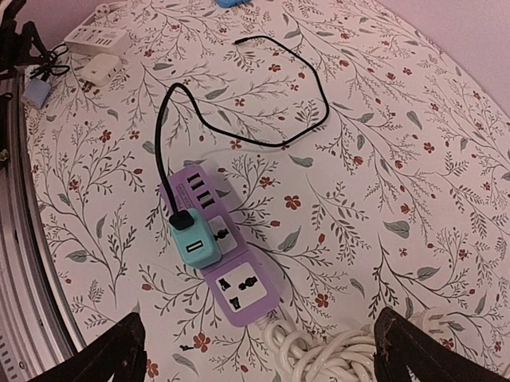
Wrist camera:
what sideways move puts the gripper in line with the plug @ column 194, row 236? About 1.8 in to the left.
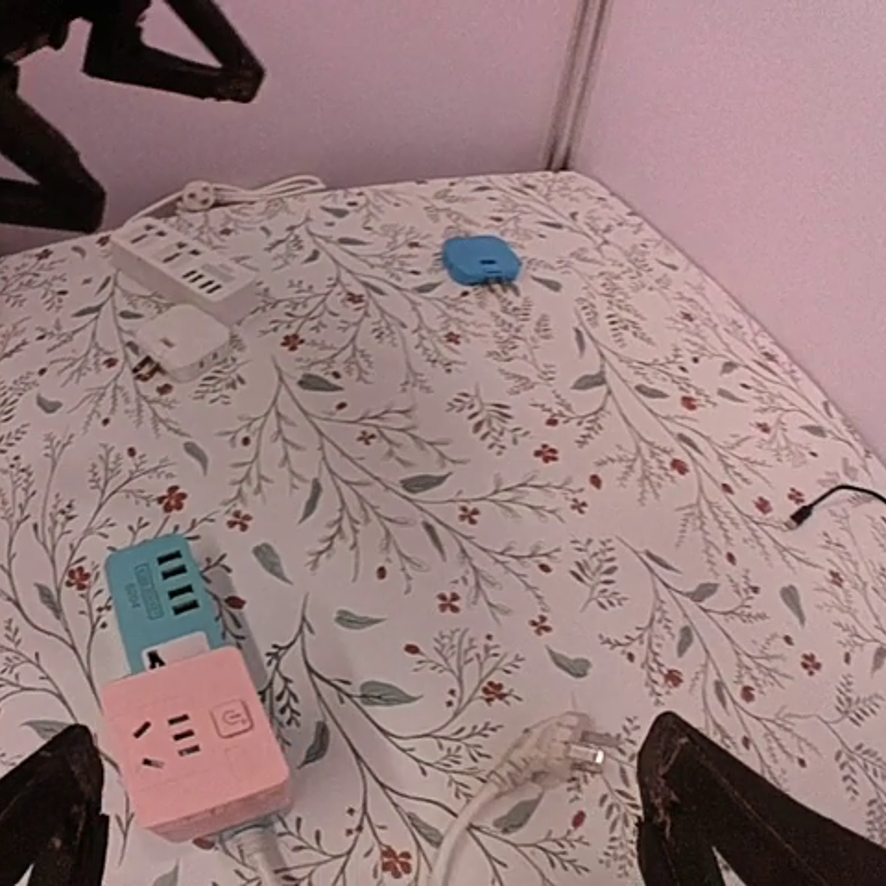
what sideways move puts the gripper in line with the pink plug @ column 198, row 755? About 2.3 in to the left.
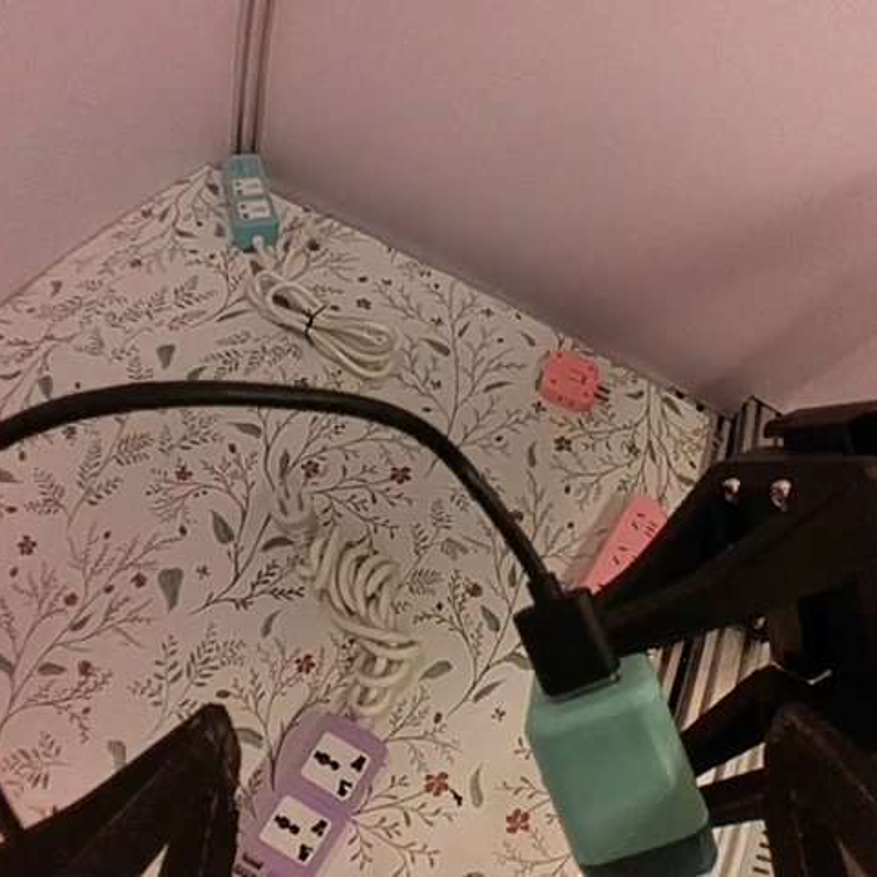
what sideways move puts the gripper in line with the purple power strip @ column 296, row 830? About 4.8 in to the left.
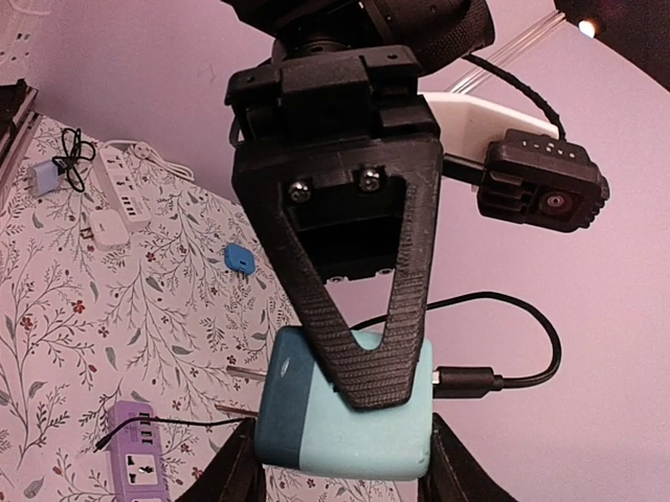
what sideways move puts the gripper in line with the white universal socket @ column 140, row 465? About 8.1 in to the left.
